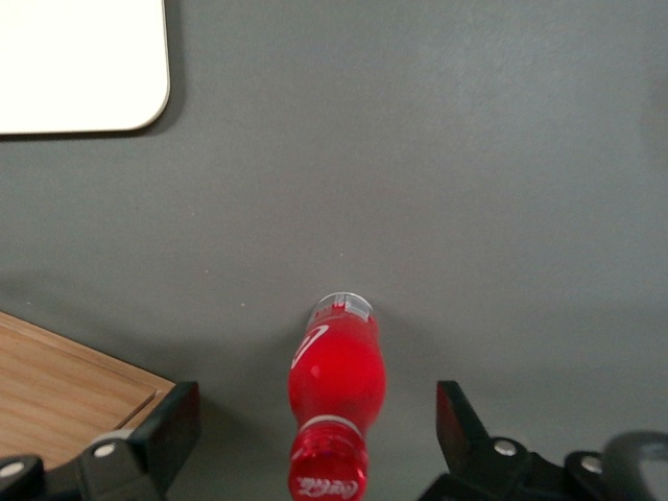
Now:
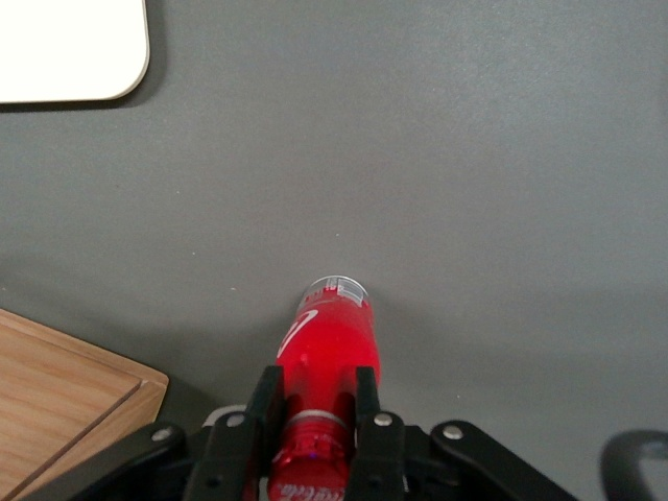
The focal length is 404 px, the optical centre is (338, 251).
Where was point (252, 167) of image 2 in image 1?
[262, 191]
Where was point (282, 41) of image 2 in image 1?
[291, 76]
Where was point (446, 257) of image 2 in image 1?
[443, 276]
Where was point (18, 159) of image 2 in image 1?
[46, 183]
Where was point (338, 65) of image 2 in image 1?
[343, 98]
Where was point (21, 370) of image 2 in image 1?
[47, 379]
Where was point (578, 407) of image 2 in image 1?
[571, 420]
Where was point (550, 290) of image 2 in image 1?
[542, 308]
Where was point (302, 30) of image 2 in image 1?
[309, 67]
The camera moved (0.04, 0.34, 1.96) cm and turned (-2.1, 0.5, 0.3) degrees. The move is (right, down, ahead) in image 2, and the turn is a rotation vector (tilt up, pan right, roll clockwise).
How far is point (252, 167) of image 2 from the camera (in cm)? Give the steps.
Same point in image 1: (262, 191)
Lens distortion: small
With the camera's turn undone = (262, 191) rotated by (2.1, -0.5, -0.3) degrees = (258, 176)
Shift in y = 176 - 167 = 9 px, too small to triangulate
Depth by eye: about 28.5 cm
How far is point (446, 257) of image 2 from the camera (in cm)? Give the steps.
Same point in image 1: (443, 276)
Lens distortion: small
With the camera's turn undone = (443, 276) rotated by (2.1, -0.5, -0.3) degrees = (439, 261)
Shift in x = 439 - 446 = -7 px, too small to triangulate
Depth by eye: about 29.4 cm
